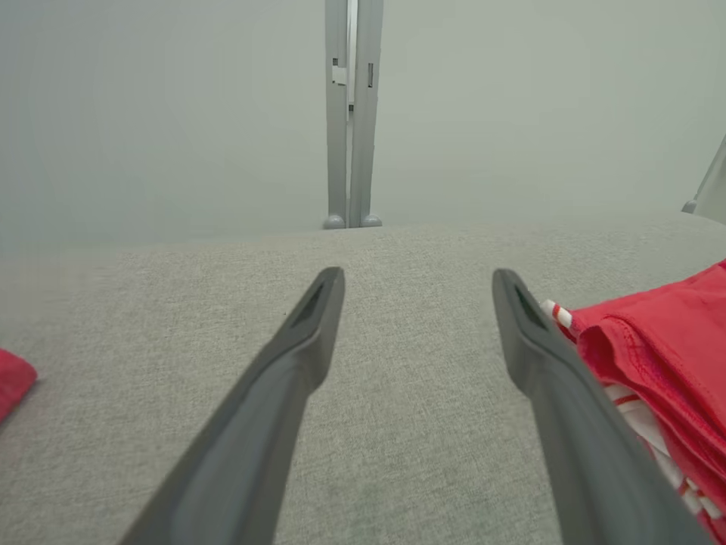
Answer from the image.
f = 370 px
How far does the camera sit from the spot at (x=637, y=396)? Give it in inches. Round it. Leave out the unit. 7
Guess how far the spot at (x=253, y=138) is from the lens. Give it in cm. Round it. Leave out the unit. 61
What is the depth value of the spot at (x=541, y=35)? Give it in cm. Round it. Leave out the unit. 60
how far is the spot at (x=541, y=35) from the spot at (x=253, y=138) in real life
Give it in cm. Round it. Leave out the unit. 53
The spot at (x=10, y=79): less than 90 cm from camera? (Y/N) Y
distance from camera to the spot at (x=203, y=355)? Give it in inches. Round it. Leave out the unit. 9
